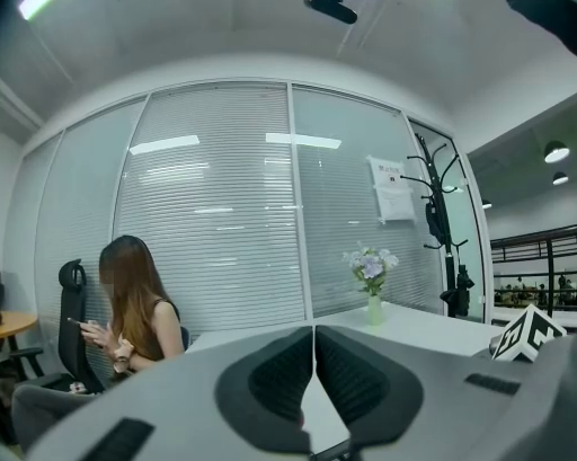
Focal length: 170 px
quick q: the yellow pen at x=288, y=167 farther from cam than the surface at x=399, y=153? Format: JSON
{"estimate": null}
What's the straight distance from the surface at x=405, y=241 over to the surface at x=452, y=315? Give it in centimeters. Format: JSON
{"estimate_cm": 53.4}
What's the depth of the blinds at x=221, y=205 in this frame? Give it in centimeters. Format: JSON
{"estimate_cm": 83.8}
